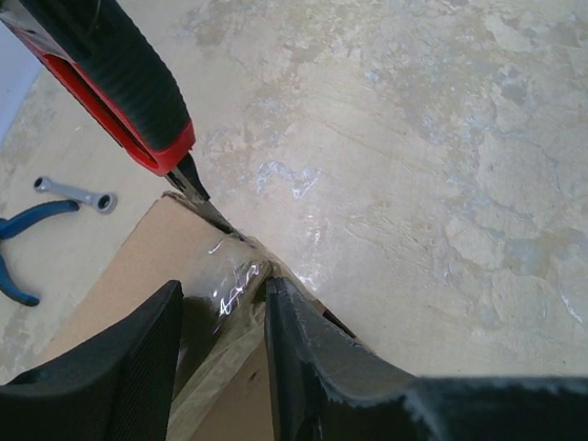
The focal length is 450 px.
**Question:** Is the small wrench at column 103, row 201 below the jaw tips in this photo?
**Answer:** No

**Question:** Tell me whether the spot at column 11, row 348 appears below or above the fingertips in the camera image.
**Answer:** Below

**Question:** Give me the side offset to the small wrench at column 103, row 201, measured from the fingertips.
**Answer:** Left 14.6 centimetres

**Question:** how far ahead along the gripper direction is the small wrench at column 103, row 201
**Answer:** 23.7 centimetres

